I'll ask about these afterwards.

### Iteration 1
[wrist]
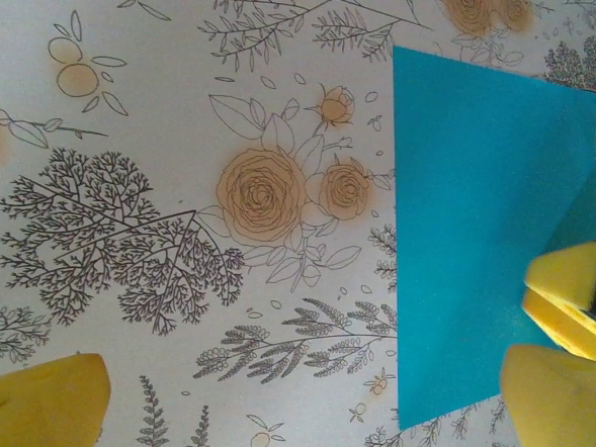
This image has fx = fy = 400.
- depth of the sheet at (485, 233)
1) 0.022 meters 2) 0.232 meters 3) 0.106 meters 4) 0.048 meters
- 2)
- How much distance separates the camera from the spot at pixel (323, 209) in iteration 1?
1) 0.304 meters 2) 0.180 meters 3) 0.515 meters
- 2)

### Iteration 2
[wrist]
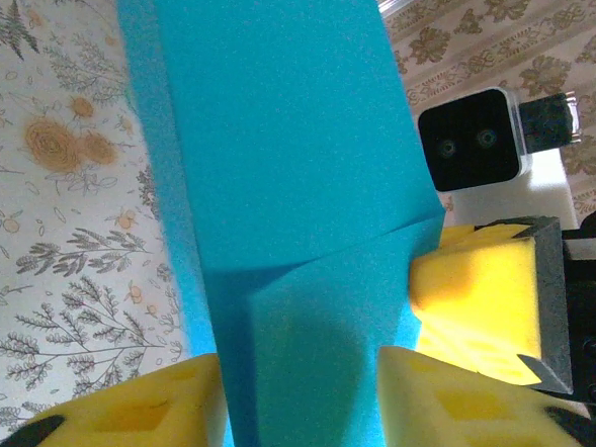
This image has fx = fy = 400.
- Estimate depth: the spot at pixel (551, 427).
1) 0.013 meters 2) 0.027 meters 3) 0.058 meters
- 3)
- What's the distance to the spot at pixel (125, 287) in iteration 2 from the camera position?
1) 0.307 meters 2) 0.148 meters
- 1)

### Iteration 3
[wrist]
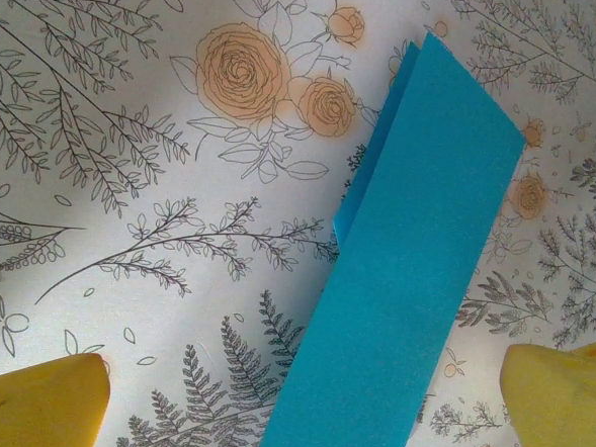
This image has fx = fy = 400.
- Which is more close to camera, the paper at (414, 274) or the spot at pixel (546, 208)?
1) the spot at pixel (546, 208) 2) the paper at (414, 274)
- 2)
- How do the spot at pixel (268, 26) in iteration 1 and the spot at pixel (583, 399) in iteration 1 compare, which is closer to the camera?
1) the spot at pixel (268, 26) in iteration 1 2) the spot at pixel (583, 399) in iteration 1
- 2)

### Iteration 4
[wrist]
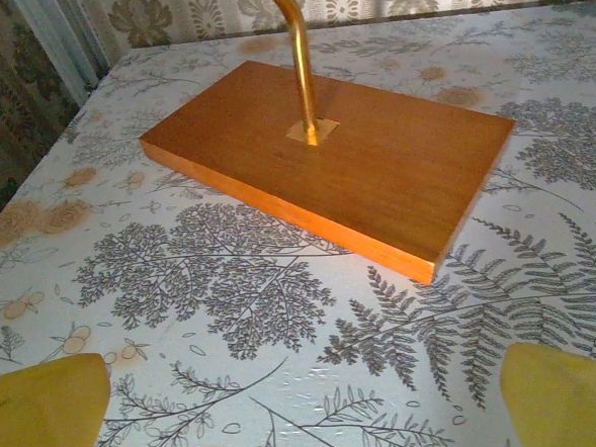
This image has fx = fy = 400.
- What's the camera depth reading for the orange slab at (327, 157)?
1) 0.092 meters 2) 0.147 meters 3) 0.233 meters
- 3)
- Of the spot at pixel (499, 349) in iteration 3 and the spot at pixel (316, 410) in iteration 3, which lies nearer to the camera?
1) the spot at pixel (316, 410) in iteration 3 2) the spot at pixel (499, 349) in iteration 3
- 1)
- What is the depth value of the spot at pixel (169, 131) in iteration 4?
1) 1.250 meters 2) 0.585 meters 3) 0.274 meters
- 3)
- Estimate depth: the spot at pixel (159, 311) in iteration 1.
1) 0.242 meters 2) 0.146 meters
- 2)
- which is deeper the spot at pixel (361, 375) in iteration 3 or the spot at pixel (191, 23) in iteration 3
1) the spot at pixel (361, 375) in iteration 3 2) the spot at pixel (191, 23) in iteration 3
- 1)
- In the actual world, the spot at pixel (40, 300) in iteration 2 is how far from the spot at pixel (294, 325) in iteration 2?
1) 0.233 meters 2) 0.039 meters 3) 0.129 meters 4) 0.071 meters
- 1)
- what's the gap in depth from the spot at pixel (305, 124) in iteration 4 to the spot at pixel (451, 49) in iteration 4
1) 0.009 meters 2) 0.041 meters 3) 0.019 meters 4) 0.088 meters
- 4)
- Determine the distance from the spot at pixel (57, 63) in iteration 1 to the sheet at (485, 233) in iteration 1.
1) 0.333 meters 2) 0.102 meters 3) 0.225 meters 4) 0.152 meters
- 3)
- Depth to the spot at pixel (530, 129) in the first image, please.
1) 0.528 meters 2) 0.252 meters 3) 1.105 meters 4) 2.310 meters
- 2)
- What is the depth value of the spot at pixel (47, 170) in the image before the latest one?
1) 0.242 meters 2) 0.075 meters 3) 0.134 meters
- 3)
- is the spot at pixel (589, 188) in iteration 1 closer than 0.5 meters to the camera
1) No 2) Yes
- 2)
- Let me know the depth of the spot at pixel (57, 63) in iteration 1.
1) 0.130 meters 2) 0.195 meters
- 1)
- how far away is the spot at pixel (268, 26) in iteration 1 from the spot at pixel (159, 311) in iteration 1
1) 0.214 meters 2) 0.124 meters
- 2)
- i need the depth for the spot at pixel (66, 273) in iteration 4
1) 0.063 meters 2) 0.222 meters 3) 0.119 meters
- 2)
